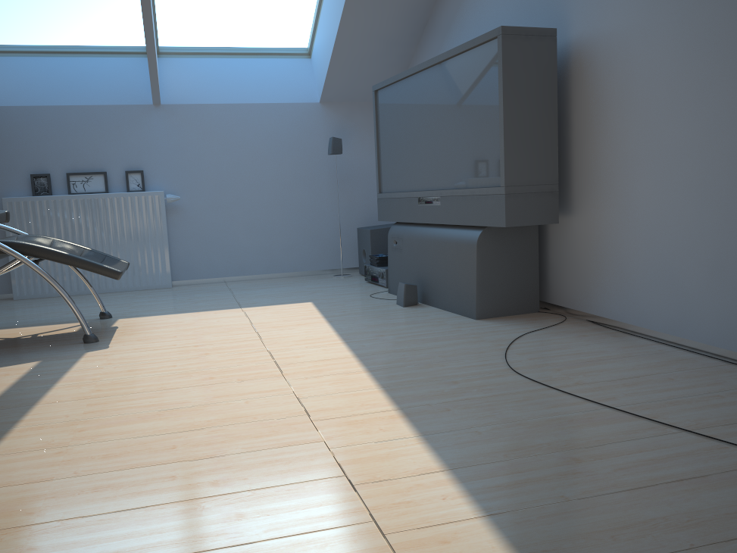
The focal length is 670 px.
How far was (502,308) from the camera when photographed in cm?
361

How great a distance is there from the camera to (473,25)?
14.4 ft

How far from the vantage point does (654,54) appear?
9.17ft

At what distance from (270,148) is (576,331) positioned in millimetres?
3457

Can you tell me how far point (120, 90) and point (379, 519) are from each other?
497 centimetres

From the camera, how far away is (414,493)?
153cm

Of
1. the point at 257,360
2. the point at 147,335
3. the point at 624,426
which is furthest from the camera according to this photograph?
the point at 147,335

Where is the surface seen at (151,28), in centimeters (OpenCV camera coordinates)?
(-152, -174, 470)

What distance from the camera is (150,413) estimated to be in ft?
7.25

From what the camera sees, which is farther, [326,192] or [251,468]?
[326,192]

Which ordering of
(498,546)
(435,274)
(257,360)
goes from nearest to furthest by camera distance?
(498,546)
(257,360)
(435,274)

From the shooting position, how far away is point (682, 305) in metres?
2.75

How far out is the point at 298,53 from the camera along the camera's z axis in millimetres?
6010

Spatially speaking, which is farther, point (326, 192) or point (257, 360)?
point (326, 192)

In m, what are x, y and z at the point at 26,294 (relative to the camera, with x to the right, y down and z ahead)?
(-2.68, 0.14, 5.25)

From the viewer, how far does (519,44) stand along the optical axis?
3.23 meters

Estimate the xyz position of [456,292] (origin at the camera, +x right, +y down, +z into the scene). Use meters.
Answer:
(0.49, 0.09, 3.75)

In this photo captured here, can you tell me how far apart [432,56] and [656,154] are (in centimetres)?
265

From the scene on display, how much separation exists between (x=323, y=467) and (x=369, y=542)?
403mm

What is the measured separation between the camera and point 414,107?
4.17 m

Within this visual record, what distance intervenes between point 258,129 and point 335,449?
14.3 ft

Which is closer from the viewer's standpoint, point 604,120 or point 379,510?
point 379,510

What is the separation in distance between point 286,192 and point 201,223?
779mm
